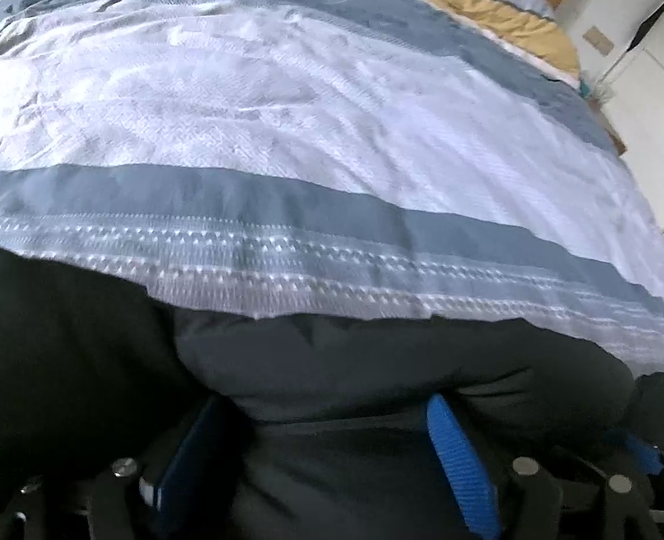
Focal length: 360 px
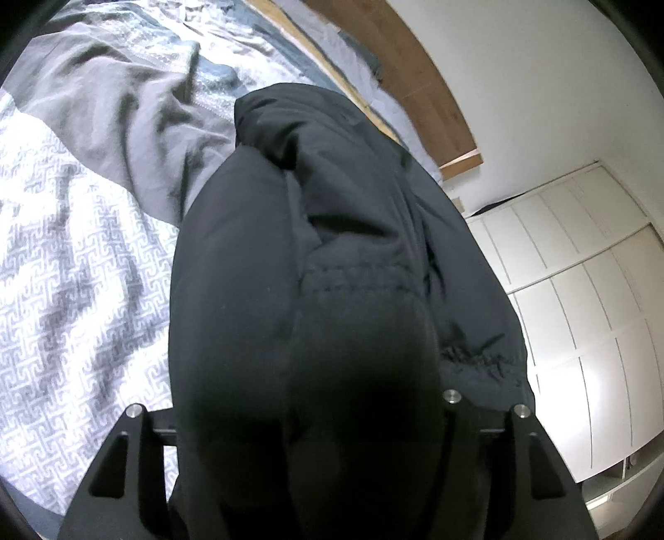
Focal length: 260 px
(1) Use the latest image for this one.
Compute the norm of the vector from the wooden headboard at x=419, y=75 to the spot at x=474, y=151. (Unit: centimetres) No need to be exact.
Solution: 62
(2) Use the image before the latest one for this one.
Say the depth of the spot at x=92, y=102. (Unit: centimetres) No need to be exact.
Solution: 21
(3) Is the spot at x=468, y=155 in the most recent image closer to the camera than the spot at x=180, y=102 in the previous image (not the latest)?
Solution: No
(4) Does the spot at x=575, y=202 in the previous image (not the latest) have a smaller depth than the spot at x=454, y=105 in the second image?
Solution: Yes
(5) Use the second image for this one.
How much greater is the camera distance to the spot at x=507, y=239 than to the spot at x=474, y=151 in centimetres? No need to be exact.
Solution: 21
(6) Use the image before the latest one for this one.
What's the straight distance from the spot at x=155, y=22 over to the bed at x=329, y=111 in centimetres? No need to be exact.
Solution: 23
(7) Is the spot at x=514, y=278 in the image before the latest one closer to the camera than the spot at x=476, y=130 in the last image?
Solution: Yes
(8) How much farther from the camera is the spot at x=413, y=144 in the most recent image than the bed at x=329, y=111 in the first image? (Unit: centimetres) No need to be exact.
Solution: 77
